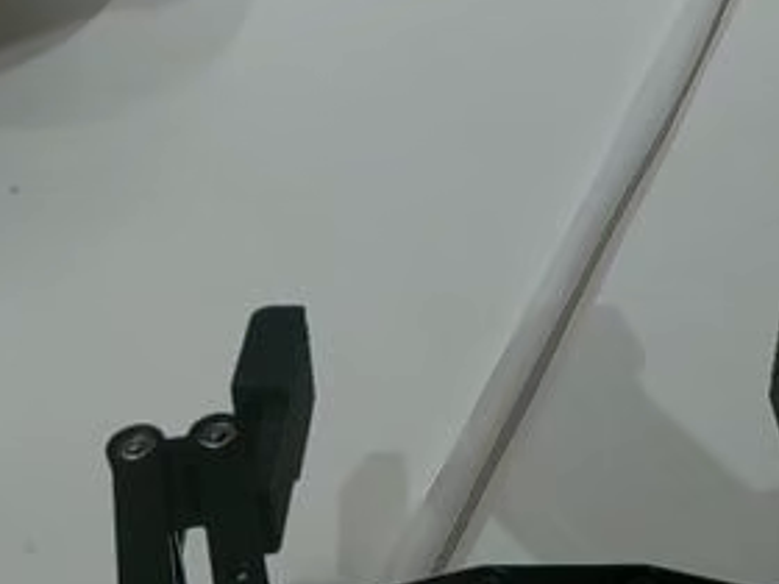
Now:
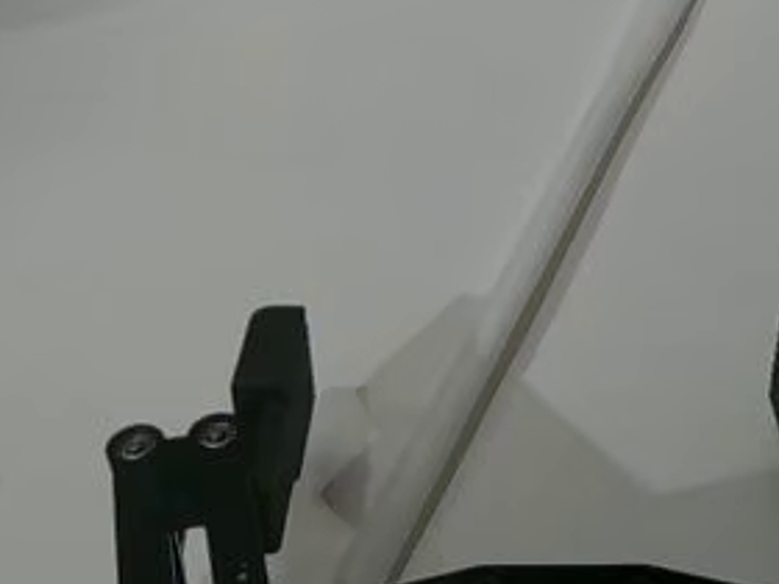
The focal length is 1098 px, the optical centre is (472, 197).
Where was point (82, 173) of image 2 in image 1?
[113, 262]
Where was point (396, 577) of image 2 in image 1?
out of view
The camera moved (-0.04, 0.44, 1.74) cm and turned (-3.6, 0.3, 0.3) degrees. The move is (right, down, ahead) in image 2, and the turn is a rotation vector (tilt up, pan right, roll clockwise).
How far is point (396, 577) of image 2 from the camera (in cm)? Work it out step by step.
In image 1: out of view, so can't triangulate
Depth by eye: about 17.7 cm
